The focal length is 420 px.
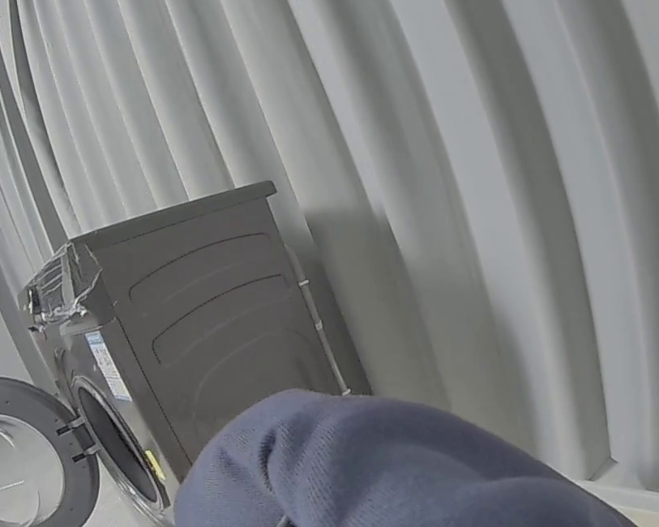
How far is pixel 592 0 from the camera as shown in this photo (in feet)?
1.719

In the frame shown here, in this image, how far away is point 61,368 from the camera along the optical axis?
0.836m

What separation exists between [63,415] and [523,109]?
1160mm

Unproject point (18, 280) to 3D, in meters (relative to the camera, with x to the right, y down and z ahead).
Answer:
(-2.096, 0.104, 2.454)

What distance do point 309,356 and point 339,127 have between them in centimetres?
50.9

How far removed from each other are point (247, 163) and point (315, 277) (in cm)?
34.5

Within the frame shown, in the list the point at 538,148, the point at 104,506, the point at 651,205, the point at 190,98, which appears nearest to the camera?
the point at 651,205

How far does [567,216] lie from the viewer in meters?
0.697

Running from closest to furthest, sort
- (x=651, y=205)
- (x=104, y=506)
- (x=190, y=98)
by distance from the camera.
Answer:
(x=651, y=205), (x=190, y=98), (x=104, y=506)

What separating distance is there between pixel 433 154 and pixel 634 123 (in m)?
0.376

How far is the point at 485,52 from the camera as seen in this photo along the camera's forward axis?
638 millimetres

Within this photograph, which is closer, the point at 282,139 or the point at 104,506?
the point at 282,139

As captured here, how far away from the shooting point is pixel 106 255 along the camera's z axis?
55.4cm

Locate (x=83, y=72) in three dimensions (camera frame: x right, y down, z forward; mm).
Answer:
(-910, -710, 1354)

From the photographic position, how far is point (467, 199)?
82.3 centimetres

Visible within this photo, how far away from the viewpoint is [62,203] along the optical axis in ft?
5.557

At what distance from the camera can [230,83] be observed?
1.026 m

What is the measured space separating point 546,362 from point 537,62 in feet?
1.797

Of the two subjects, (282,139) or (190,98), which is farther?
(190,98)

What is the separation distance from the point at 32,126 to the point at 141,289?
1633 mm

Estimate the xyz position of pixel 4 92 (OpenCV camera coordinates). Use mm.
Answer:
(-1561, -830, 1645)

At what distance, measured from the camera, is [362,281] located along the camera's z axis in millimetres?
977

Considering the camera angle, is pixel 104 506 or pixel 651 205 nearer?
pixel 651 205
